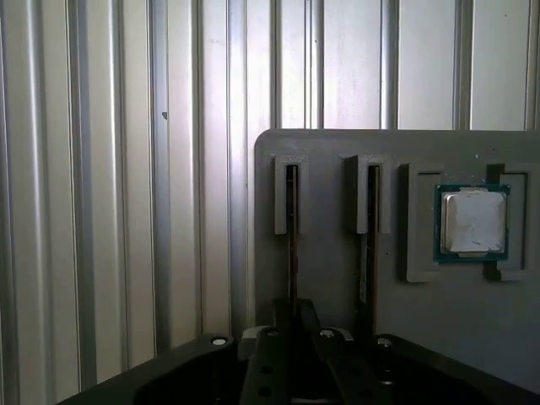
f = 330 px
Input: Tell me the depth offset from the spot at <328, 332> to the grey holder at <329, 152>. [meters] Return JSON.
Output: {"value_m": 0.045}
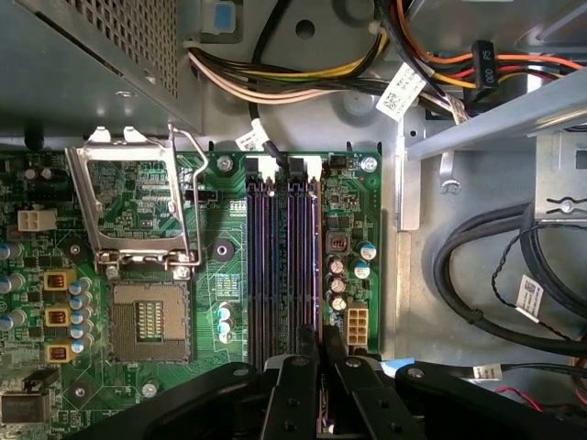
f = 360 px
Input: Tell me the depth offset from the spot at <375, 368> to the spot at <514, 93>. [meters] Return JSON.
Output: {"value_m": 0.066}
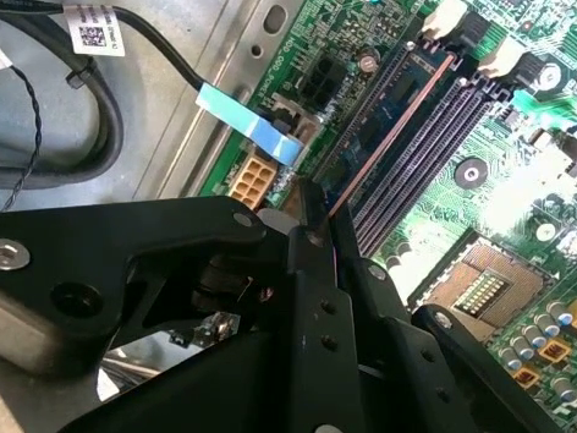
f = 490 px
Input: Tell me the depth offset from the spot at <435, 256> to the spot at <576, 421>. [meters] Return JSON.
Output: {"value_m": 0.043}
